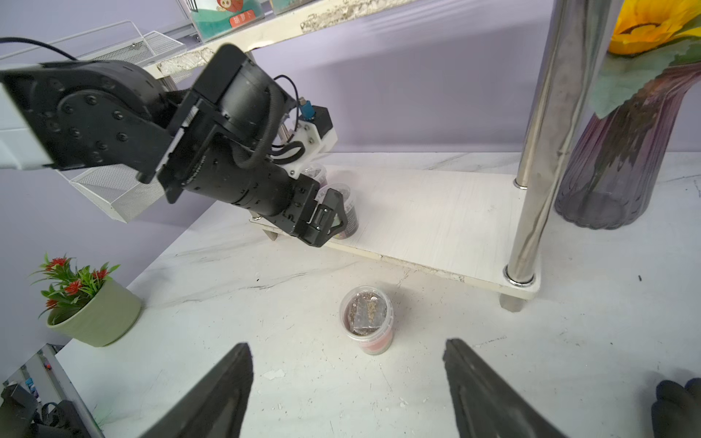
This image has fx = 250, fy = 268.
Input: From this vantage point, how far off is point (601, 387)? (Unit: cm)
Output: 25.0 cm
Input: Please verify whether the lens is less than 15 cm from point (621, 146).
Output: no
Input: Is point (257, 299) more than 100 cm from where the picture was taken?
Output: no
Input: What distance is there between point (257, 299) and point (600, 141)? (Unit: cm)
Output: 56.4 cm
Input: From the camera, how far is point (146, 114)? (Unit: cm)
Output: 17.1 cm
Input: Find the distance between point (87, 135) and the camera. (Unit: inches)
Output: 6.4 in
